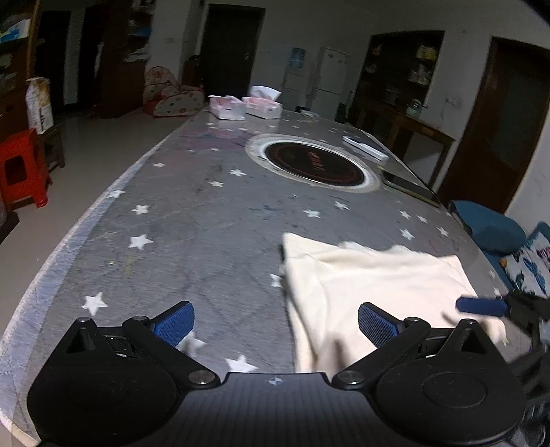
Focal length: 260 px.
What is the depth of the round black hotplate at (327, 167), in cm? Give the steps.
True size ≈ 23.2 cm
Edges: (266, 149), (364, 178)
Size in pixels = √((364 − 266)² + (178 − 149)²) = 102 px
Depth = focal length × true size / size in pixels = 260 × 23.2 / 102 = 59.1 cm
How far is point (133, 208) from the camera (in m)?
0.290
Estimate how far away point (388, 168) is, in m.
0.654
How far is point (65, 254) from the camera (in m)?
0.208
